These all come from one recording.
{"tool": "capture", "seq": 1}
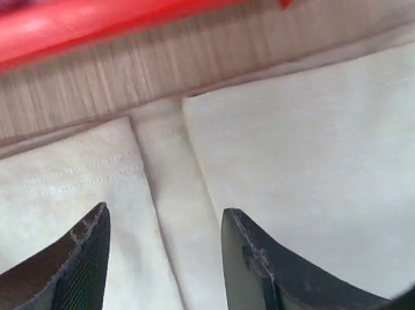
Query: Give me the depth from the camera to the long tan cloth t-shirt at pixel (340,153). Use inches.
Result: 8.1
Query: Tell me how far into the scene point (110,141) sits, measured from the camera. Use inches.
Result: 7.8
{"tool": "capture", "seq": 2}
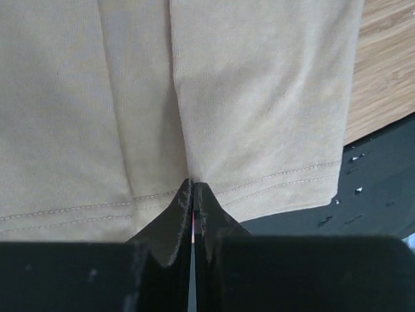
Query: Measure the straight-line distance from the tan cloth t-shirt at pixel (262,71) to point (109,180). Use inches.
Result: 3.6
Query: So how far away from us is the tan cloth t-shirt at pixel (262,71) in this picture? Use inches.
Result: 6.3
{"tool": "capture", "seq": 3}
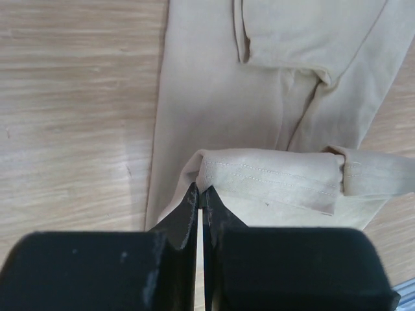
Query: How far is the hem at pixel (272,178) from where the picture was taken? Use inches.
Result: 6.6
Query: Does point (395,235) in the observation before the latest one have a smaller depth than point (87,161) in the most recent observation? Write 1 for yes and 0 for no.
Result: 0
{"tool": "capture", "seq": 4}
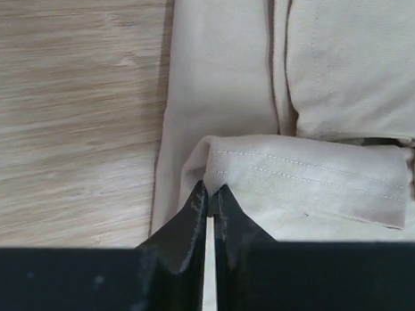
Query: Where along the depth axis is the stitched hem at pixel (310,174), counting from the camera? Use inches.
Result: 6.4
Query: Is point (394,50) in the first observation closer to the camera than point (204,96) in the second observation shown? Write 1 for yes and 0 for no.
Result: 0
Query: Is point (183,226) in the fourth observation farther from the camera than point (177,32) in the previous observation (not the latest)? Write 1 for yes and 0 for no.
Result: 0
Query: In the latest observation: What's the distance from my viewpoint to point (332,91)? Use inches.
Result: 6.8
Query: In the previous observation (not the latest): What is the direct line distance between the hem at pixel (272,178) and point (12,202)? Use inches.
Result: 7.6
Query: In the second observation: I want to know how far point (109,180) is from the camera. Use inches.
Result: 6.3
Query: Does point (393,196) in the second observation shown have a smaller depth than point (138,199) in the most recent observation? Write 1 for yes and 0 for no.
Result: 0
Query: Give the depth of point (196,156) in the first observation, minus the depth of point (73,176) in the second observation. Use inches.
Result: 2.0
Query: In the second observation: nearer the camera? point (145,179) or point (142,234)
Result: point (142,234)
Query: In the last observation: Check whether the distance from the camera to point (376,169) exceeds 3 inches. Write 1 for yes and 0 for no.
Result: 1
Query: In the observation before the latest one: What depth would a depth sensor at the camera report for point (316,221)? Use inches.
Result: 8.3
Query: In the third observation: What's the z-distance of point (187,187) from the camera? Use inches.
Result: 6.5
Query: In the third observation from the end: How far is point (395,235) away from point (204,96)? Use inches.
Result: 7.8
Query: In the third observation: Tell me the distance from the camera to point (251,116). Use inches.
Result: 9.0
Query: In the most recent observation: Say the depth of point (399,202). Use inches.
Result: 7.0
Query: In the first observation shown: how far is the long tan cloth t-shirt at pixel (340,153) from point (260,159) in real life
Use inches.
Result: 1.4
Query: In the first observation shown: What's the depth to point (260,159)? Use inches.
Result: 8.1
